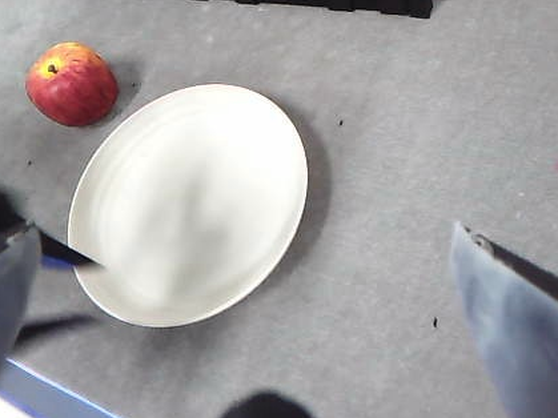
If you rescaled a life-size picture of the apple to the real size of the plate located at x=188, y=204, would it get smaller?

no

Where, right or left, would the plate located at x=188, y=204 be in a top-bottom flipped copy of the picture?

left

Held at the same distance in front of a wrist camera, which would block less of the view, the plate located at x=188, y=204 or the apple?

the apple

